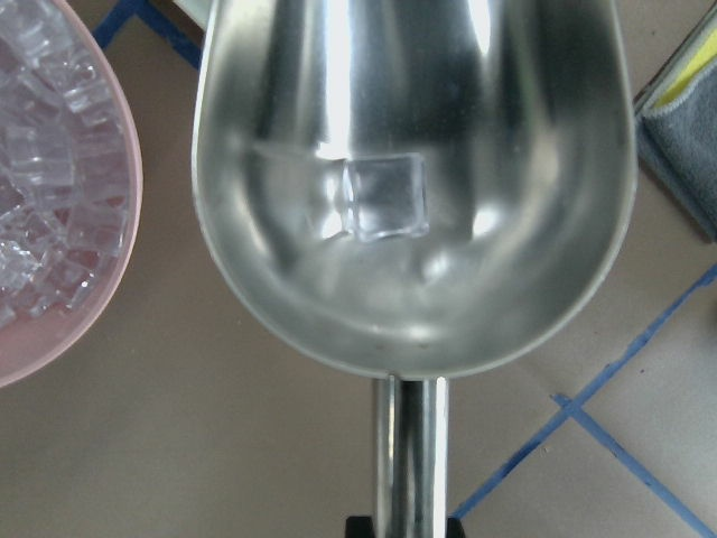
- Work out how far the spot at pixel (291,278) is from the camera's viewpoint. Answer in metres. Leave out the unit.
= 0.136
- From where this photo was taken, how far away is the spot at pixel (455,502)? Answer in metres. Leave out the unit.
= 0.402
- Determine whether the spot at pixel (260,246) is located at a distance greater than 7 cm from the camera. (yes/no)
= Yes
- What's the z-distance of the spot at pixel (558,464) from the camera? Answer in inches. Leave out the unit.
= 16.0
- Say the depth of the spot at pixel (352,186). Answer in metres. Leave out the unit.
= 0.146
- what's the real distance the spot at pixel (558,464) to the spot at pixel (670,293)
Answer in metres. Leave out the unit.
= 0.156
